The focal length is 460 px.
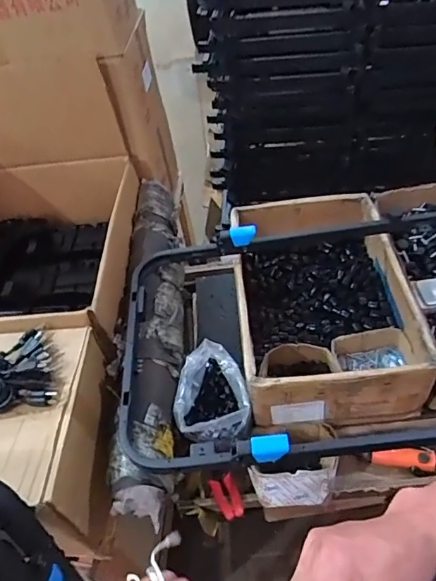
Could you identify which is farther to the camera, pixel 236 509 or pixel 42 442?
pixel 236 509

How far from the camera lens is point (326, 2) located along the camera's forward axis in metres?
1.500

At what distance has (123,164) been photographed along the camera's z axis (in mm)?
1294

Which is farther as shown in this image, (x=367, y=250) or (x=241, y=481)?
(x=367, y=250)

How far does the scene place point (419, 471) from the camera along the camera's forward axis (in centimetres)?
86.5

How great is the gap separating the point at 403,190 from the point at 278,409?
2.153 ft

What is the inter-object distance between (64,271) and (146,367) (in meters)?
0.504

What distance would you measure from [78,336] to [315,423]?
487mm

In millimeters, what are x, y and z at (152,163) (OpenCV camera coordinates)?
(-201, -390, 1456)

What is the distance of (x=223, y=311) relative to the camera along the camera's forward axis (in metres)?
1.186

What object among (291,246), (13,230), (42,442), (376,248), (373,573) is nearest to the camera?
(373,573)

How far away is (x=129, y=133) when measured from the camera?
4.340 ft

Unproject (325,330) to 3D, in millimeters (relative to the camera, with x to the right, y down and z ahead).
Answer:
(249, 93, 1070)

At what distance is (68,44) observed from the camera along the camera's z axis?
1.148m

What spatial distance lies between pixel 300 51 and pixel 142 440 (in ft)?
4.617

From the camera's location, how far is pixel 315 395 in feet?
2.772

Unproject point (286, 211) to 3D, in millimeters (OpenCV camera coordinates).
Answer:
(172, -197, 1164)

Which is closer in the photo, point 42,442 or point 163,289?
point 42,442

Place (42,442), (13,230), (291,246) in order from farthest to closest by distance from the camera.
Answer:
(13,230) → (291,246) → (42,442)

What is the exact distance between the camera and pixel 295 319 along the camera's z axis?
3.621 feet

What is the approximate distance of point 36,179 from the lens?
1.351 m

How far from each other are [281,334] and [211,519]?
42.5cm

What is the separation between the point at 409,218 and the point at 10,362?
825 mm
